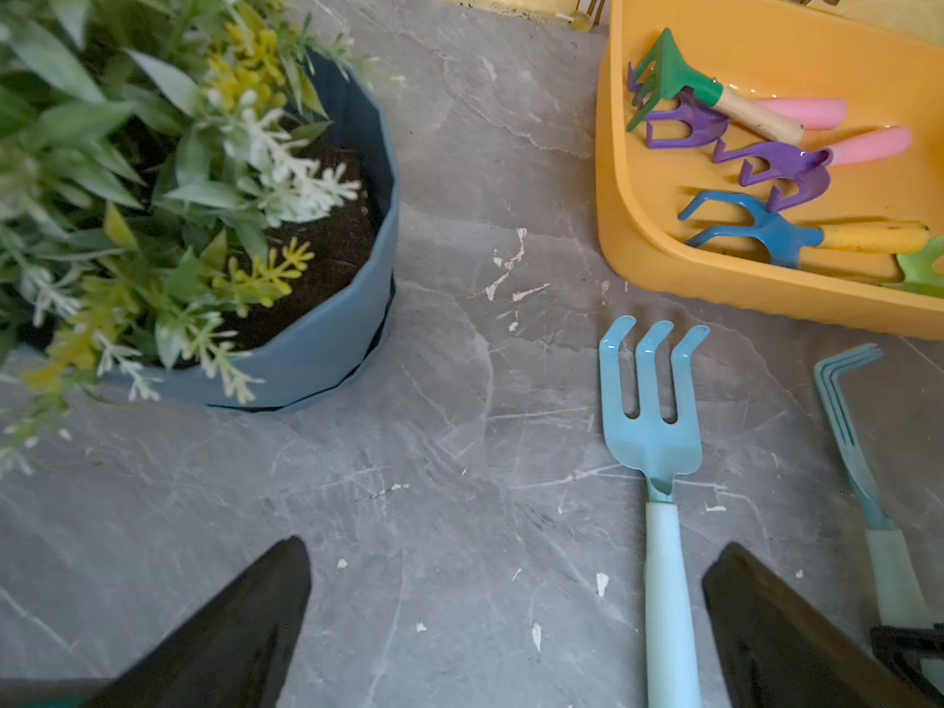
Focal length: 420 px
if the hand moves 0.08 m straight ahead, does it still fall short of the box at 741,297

yep

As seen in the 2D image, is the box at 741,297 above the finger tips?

Yep.

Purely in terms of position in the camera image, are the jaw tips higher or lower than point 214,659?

In the camera image, the jaw tips appear higher than point 214,659.

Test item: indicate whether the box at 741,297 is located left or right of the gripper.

It's right for the box at 741,297.

